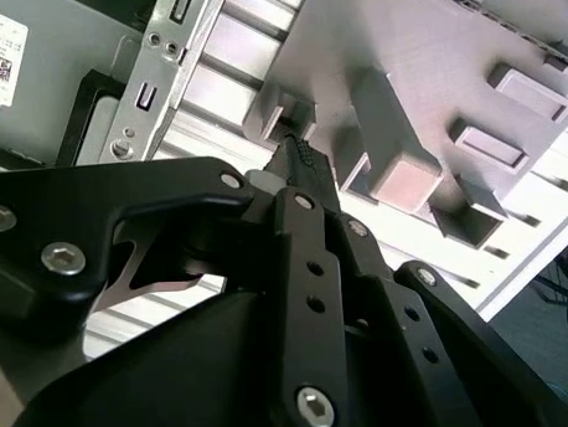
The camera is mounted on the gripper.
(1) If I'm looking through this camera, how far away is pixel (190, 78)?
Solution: It's about 0.349 m away.
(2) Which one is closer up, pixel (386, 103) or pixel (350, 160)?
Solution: It looks like pixel (386, 103) is nearer.
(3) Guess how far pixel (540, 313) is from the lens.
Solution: Maybe 1.603 m.
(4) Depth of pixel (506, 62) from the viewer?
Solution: I'd estimate 0.345 m.
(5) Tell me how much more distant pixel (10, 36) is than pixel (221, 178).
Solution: Close to 0.071 m.
